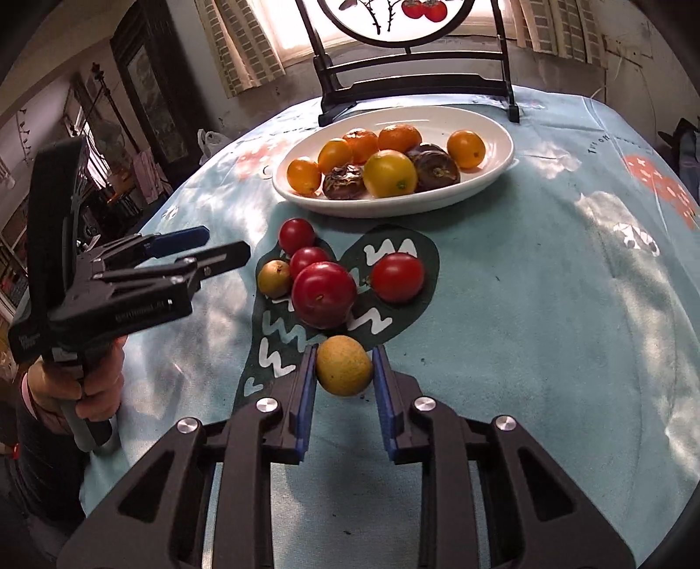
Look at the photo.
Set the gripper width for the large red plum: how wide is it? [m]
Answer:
0.036m.
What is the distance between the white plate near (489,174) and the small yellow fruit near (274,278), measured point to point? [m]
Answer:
0.172m.
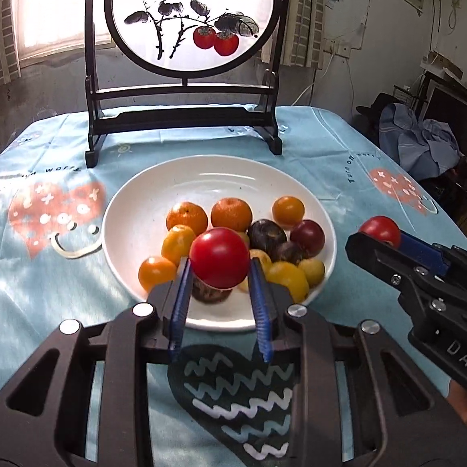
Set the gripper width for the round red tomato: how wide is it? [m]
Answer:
0.027m.
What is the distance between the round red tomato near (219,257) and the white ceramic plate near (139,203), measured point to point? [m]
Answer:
0.213m.
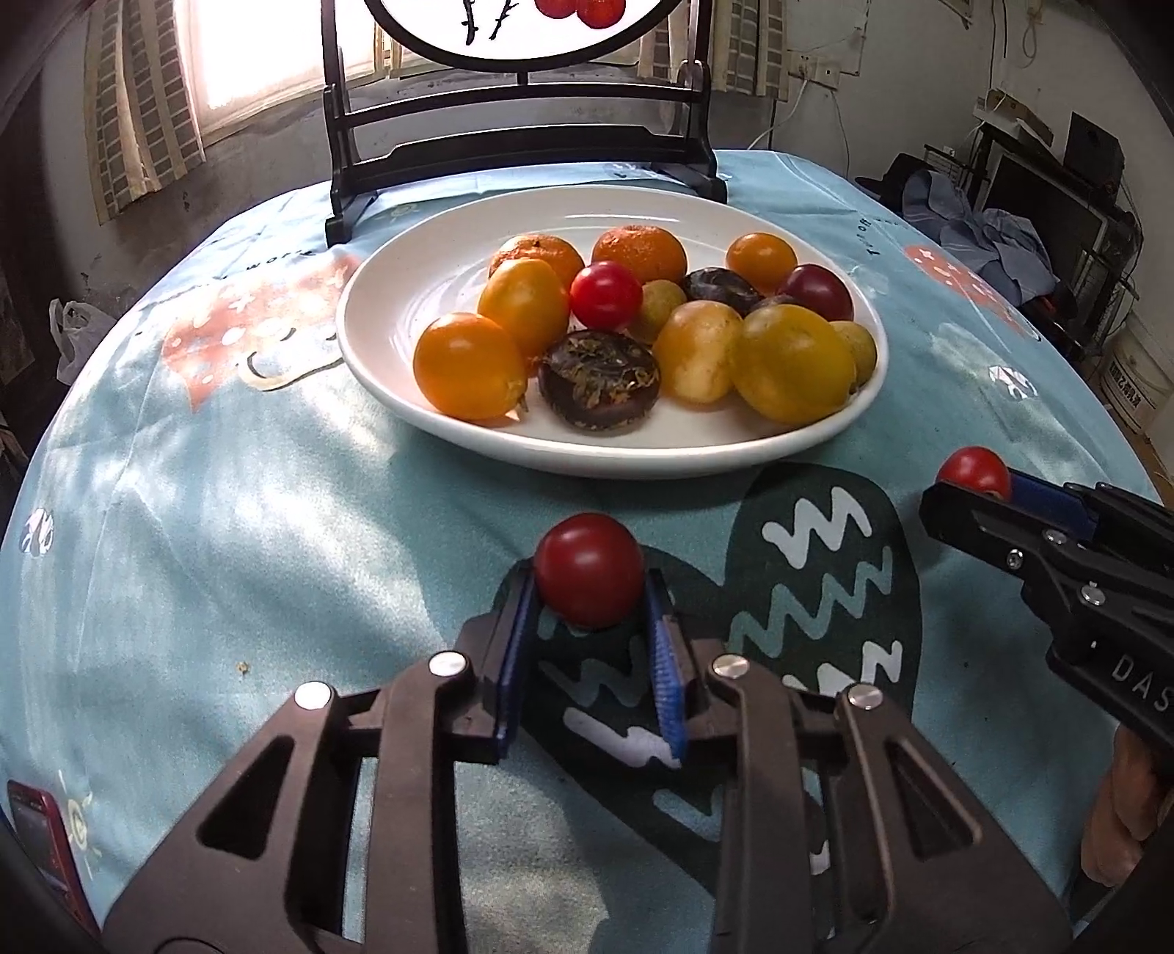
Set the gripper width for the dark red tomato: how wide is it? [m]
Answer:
0.028m.
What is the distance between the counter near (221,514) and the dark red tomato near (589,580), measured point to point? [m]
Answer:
0.146m.
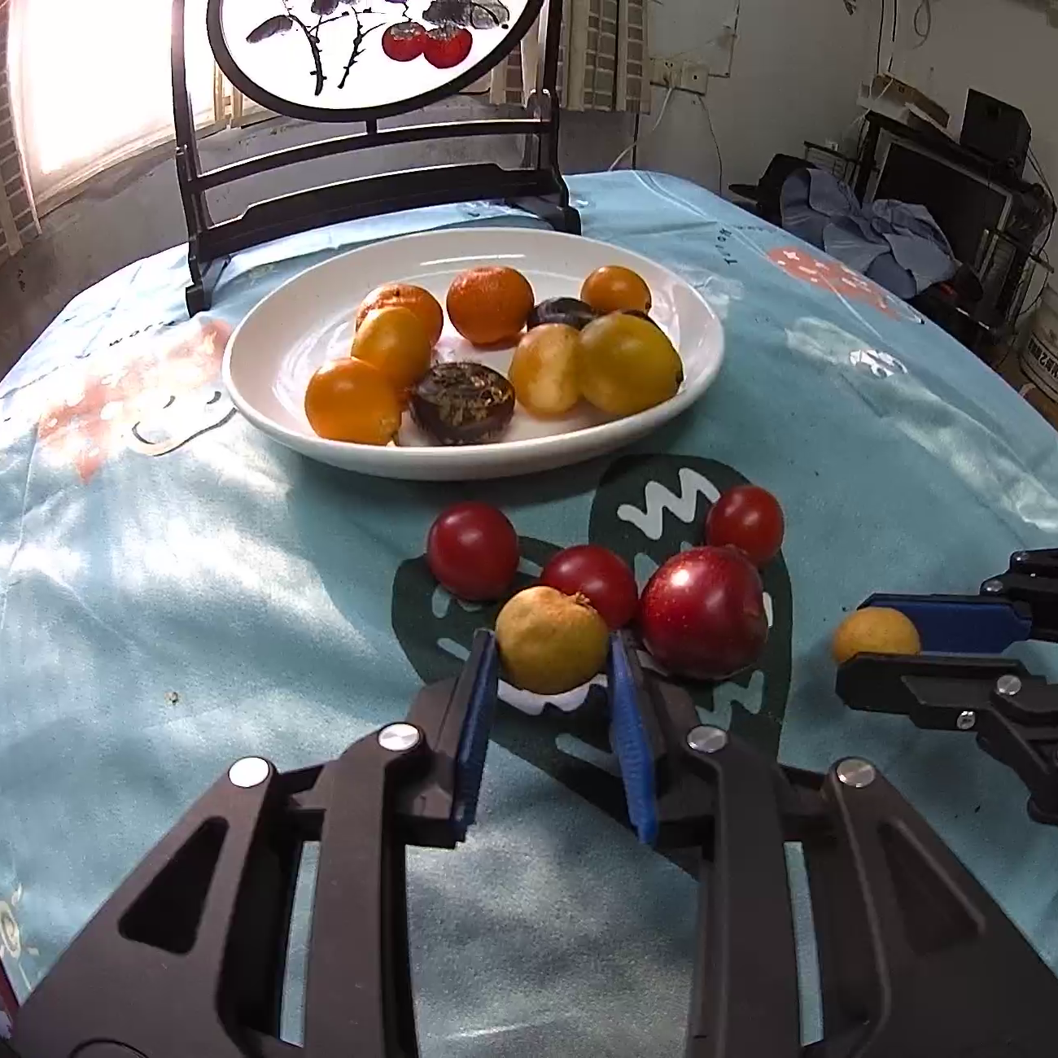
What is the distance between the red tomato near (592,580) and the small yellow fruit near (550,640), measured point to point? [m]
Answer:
0.035m.
